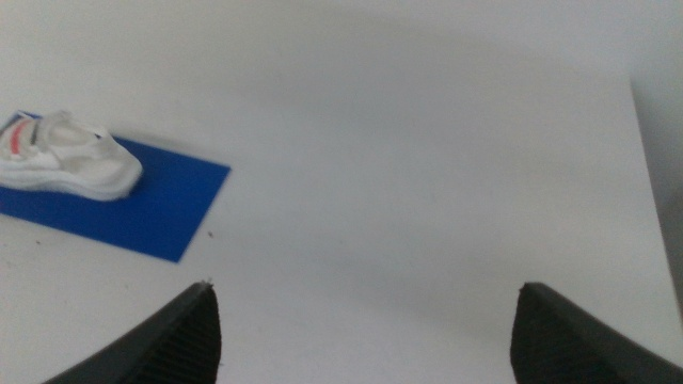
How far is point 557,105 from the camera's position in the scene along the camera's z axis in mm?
511

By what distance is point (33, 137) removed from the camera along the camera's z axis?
14.42 inches

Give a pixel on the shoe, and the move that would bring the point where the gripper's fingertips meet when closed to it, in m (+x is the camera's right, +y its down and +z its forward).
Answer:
(64, 160), offset (-0.208, -0.057, 0.242)

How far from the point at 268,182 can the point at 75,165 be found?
145 mm

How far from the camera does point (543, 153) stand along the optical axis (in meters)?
0.463

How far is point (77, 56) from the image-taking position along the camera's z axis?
489 mm

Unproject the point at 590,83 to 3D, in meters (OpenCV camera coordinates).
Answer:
(0.286, -0.124, 0.540)

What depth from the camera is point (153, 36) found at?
0.519 meters

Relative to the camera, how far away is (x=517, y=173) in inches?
17.39

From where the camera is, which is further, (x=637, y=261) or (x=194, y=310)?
(x=637, y=261)

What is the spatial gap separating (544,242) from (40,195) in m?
0.402

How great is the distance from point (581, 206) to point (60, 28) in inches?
21.55

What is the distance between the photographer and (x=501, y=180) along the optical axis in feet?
1.423

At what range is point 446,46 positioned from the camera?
55.8 centimetres

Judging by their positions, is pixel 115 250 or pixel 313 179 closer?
pixel 115 250

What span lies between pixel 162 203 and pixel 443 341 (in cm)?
23.6

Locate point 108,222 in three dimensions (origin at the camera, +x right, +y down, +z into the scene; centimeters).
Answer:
(-17.1, 2.1, 36.7)

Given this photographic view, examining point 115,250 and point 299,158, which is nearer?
point 115,250
